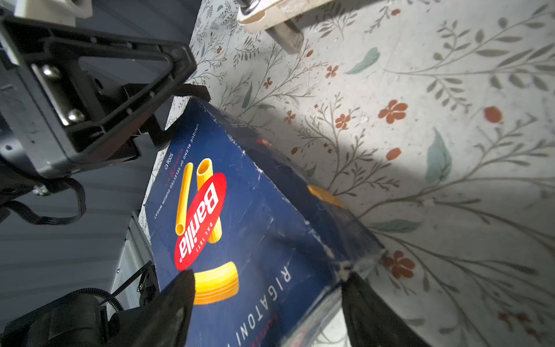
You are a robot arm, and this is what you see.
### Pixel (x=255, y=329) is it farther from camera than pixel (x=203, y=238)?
No

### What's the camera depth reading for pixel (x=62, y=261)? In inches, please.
Approximately 17.0in

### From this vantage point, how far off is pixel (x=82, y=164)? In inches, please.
Approximately 3.9in

